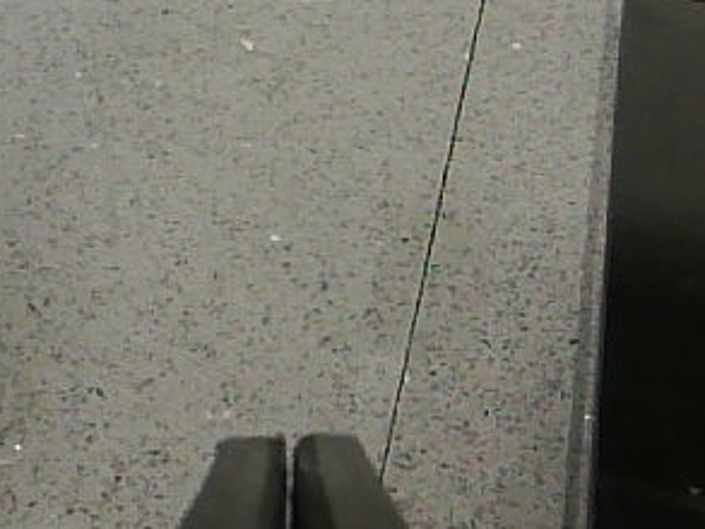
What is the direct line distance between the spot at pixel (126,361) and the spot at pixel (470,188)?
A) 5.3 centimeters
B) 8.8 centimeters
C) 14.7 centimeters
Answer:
C
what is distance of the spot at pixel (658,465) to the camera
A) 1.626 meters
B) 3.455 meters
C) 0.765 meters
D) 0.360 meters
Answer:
D
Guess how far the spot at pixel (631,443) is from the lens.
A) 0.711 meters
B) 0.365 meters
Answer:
B
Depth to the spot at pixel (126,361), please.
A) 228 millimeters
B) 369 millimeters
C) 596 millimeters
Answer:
B
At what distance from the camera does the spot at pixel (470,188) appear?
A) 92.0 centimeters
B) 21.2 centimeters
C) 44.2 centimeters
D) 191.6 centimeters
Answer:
C
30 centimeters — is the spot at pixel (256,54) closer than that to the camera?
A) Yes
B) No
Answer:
B
